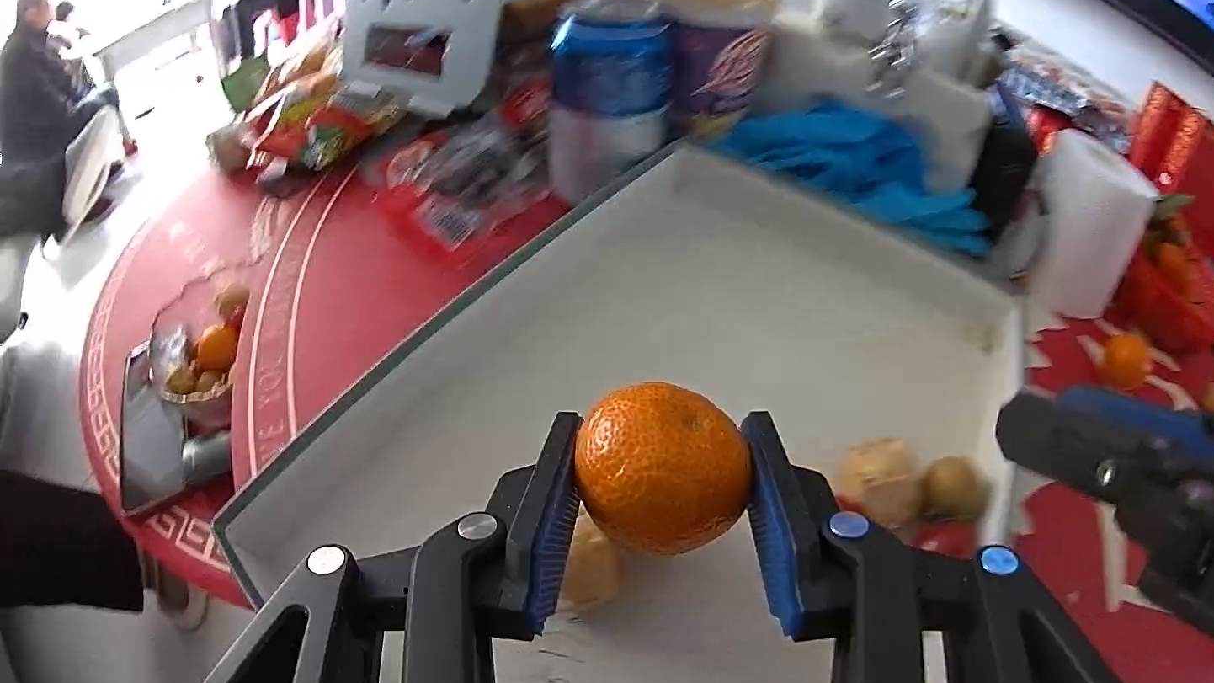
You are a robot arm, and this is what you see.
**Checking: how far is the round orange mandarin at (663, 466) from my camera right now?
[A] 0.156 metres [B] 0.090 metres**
B

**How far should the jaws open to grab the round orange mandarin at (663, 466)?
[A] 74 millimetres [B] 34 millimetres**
B

